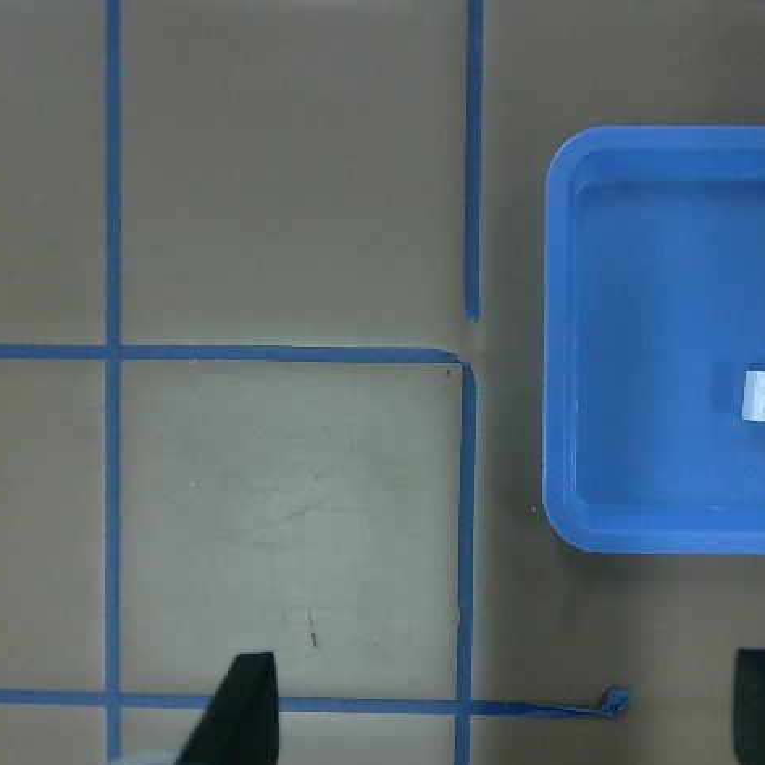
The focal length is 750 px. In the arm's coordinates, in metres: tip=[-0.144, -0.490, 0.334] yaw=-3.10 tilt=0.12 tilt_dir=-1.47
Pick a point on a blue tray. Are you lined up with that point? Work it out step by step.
Blue tray: at (714, 254)
Where the gripper would land: (478, 476)
Offset right in the image ≈ 0.159 m
Offset up in the image ≈ 0.145 m
Image right, in the arm's axes = (cos(yaw), sin(yaw)) = (cos(-3.10), sin(-3.10)) = (-0.999, -0.042)
Image up, in the arm's axes = (-sin(yaw), cos(yaw)) = (0.042, -0.999)
Move = offset right × image right + offset up × image up = 0.159 × (-0.999, -0.042) + 0.145 × (0.042, -0.999) = (-0.153, -0.152) m
Target = tip + move = (-0.144, -0.490) + (-0.153, -0.152) = (-0.297, -0.642) m
Length of the move = √((-0.153)² + (-0.152)²) = 0.216 m
Lined up (within 0.02 m)? 0.216 ≥ 0.02, so no
